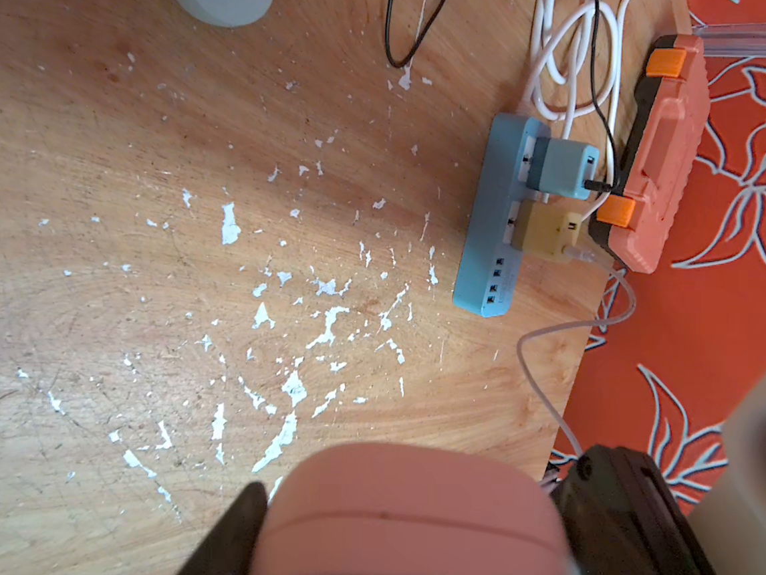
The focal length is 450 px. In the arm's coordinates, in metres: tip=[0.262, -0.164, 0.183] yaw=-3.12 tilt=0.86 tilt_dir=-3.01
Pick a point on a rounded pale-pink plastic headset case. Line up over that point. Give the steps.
Rounded pale-pink plastic headset case: pixel (409, 550)
Going straight down, the gripper lands at: (127, 276)
Error right in the picture ≈ -0.019 m (measured parallel to the ground, though from here the point appears right of the landing spot)
Error up in the picture ≈ 0.020 m (measured parallel to the ground, though from here the point appears below the landing spot)
Picture right, in the arm's axes = (cos(yaw), sin(yaw)) = (cos(-3.12), sin(-3.12)) = (-1.000, -0.022)
Picture up, in the arm's axes = (-sin(yaw), cos(yaw)) = (0.022, -1.000)
Move = error right · picture right + error up · picture up = -0.019 · (-1.000, -0.022) + 0.020 · (0.022, -1.000) = (0.019, -0.020) m
New position = tip + move = (0.262, -0.164) + (0.019, -0.020) = (0.281, -0.184) m
Length of the move = √(0.019² + (-0.020)²) = 0.028 m
Lined up before moving (within 0.02 m)? 0.028 ≥ 0.02, so no
